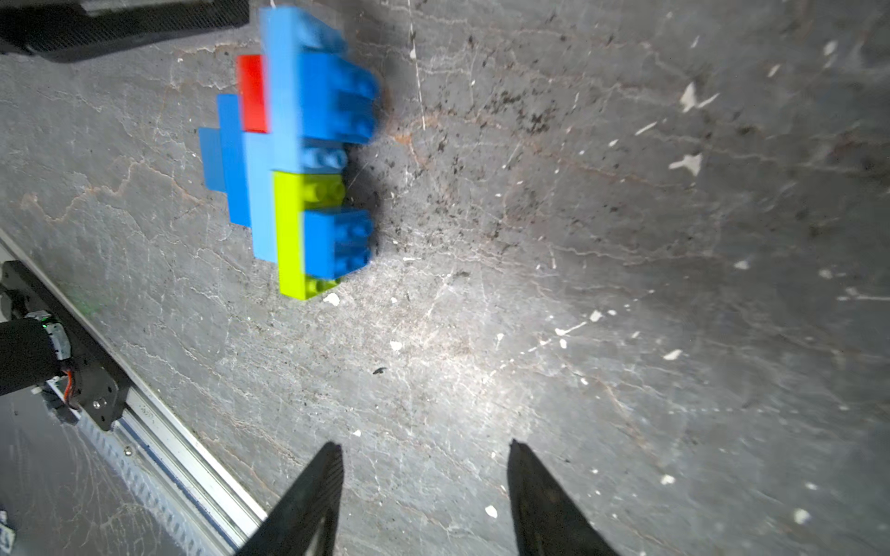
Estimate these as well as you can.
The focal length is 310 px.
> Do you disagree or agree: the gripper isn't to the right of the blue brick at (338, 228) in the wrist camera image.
disagree
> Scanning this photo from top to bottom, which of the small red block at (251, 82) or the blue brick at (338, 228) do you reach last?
the blue brick
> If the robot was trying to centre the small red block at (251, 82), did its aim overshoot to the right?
yes
